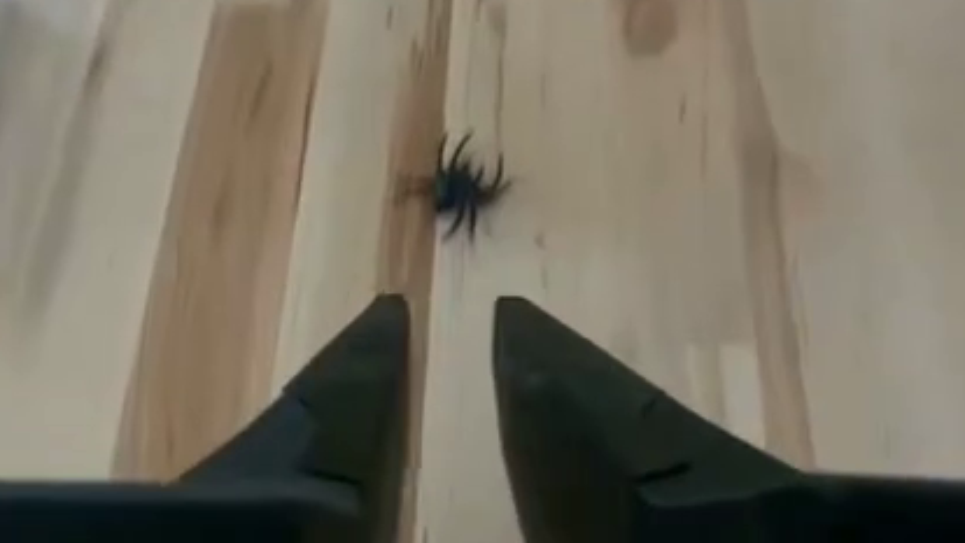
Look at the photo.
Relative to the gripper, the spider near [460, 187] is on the right.
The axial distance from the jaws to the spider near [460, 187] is 0.125m.
